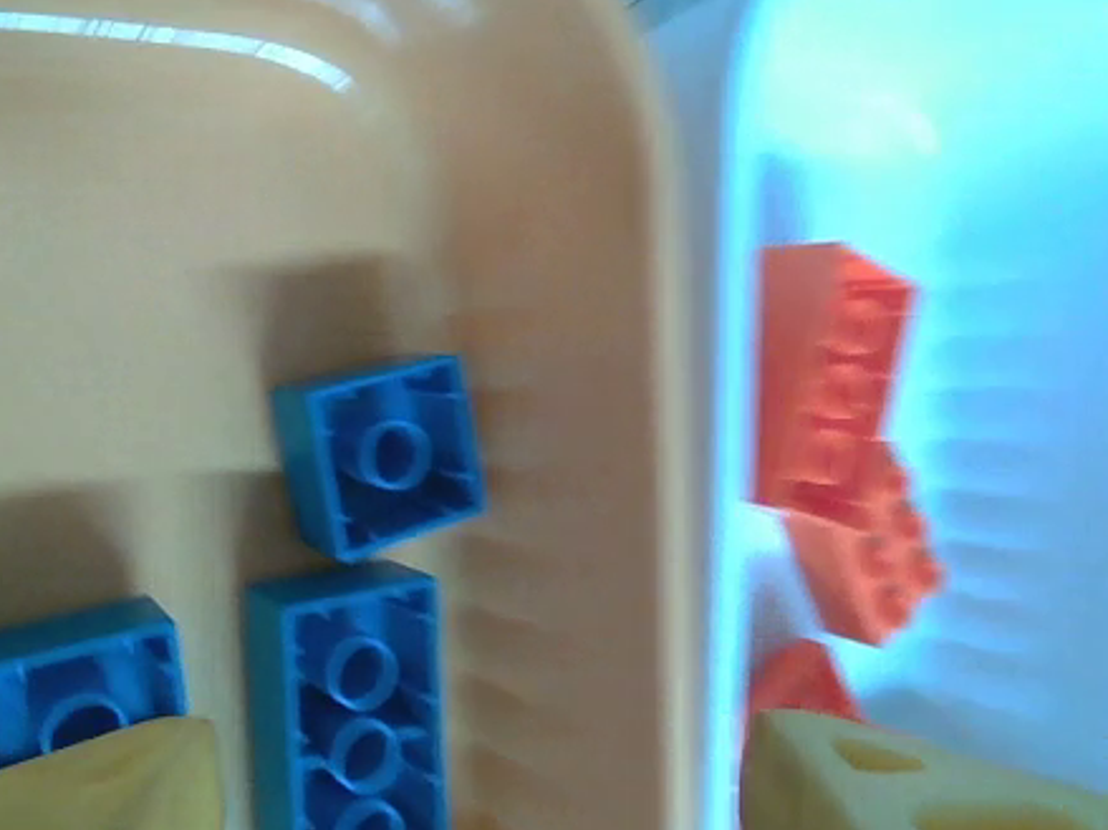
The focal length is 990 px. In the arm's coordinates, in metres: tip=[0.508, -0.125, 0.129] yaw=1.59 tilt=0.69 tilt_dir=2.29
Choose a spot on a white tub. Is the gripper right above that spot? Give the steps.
White tub: pixel (1063, 296)
Spot straight below the gripper: (177, 574)
Error right in the picture ~ 0.230 m
Error up in the picture ~ 0.055 m
Picture right, in the arm's axes = (cos(yaw), sin(yaw)) = (cos(1.59), sin(1.59)) = (-0.019, 1.000)
Picture up, in the arm's axes = (-sin(yaw), cos(yaw)) = (-1.000, -0.019)
Move = error right * picture right + error up * picture up = 0.230 * (-0.019, 1.000) + 0.055 * (-1.000, -0.019) = (-0.059, 0.229) m
Target = tip + move = (0.508, -0.125) + (-0.059, 0.229) = (0.449, 0.104) m
Distance to move = sqrt((-0.059)**2 + 0.229**2) = 0.236 m
Lined up (within 0.02 m)? 0.236 >= 0.02, so no
